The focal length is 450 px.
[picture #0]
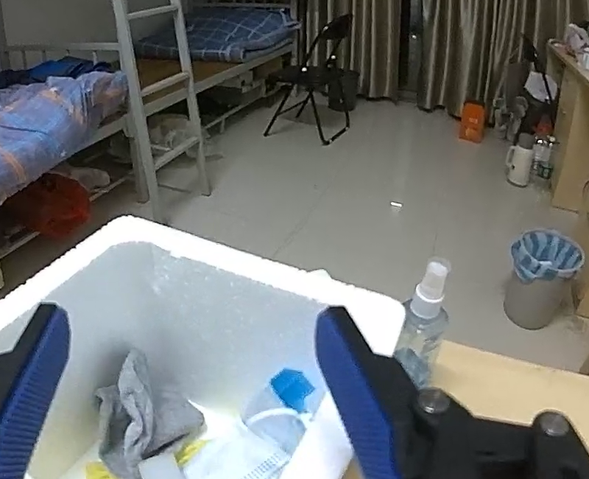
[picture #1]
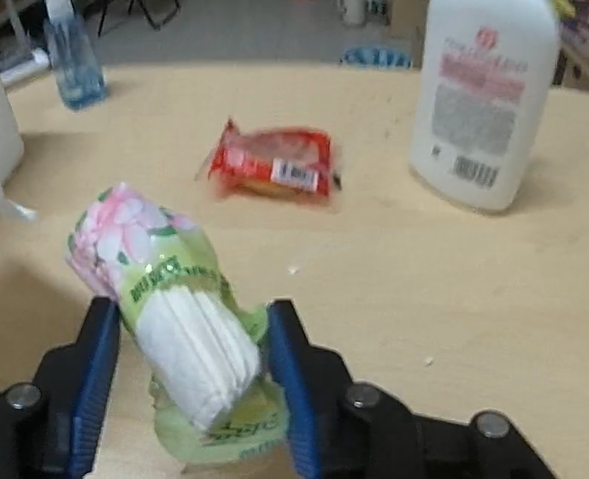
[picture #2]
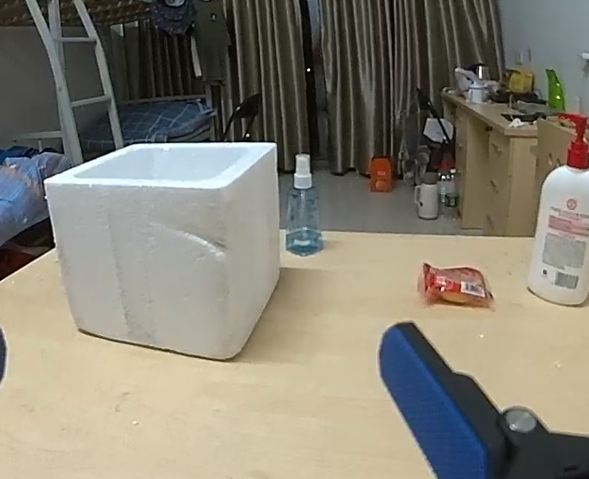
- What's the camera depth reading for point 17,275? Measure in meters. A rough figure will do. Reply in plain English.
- I'd say 0.5 m.
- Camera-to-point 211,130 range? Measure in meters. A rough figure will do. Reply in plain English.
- Roughly 3.7 m.
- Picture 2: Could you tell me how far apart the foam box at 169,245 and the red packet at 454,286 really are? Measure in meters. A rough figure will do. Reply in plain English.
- I'd say 0.3 m.
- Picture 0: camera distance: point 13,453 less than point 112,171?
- Yep.
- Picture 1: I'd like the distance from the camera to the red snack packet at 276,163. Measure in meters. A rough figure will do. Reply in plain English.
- Depth: 0.3 m.
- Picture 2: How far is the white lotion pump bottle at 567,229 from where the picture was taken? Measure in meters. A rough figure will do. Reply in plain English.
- Its depth is about 0.4 m.
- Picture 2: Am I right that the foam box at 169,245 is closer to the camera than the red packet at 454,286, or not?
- Yep.
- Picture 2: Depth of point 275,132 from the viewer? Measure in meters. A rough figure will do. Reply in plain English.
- Somewhere near 3.8 m.
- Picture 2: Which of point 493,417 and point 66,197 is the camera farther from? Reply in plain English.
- Point 66,197 is farther.
